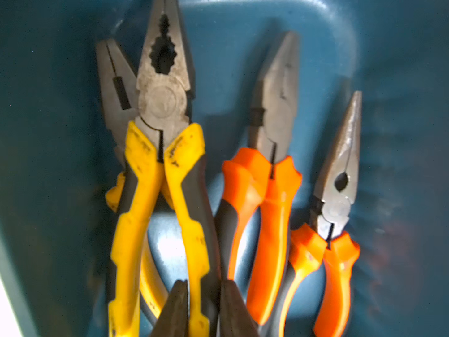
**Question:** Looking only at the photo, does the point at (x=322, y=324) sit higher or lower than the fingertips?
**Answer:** The point at (x=322, y=324) is lower in the photo.

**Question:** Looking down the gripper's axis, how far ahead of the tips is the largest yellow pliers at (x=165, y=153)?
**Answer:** Around 1.1 cm to go.

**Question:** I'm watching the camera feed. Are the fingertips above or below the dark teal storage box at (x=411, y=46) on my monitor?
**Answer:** The fingertips appear below the dark teal storage box at (x=411, y=46) in the shot.

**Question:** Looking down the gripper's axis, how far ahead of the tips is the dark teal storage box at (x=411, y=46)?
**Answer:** Around 4.3 cm to go.

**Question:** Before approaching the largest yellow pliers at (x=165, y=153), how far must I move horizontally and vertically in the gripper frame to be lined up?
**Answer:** Move the gripper 1.5 cm left and 5.8 cm up.

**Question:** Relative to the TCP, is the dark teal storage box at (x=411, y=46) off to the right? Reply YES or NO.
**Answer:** YES.

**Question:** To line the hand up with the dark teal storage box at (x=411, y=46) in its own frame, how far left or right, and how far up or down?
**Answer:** Move 9.1 cm right and 9.3 cm up.

